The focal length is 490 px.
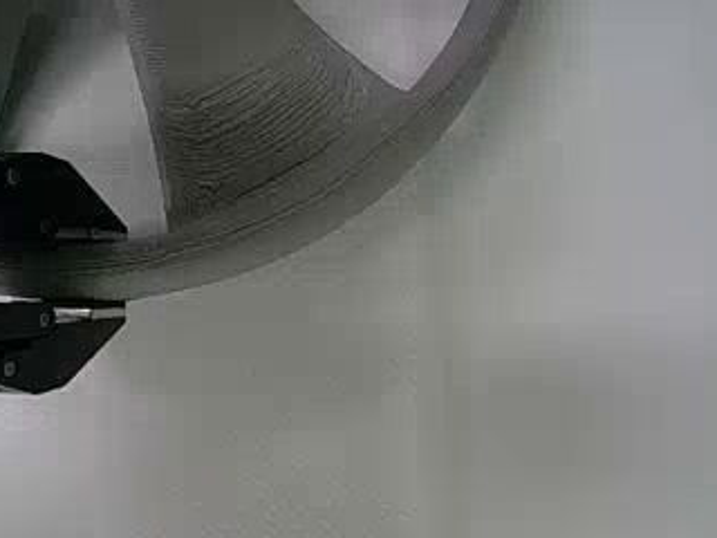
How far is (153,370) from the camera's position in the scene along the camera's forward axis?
0.17m

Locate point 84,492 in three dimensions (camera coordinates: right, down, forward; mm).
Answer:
(-100, 81, 166)

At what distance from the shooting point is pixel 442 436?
7.20 inches

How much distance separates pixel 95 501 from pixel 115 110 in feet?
0.49

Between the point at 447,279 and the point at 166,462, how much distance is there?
4.92 inches

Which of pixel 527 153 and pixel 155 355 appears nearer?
pixel 155 355

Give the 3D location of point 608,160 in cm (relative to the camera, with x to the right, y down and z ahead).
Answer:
(9.9, -4.3, 20.1)

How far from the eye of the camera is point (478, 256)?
0.628ft

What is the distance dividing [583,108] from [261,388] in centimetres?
16.9

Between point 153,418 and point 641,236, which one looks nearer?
point 153,418

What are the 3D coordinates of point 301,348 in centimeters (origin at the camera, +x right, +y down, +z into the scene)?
(-2.2, 3.0, 18.1)

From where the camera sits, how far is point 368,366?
18.3cm

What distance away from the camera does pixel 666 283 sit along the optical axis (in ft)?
0.65

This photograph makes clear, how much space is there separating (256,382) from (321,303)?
3.8cm

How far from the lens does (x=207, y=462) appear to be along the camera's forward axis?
172 mm

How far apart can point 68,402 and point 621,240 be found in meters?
0.22

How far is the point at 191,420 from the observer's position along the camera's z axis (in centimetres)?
17.3

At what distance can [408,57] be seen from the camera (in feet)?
0.64

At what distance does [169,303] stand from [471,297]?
11.5 cm

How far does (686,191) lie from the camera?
202mm

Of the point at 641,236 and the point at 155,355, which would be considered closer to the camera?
the point at 155,355
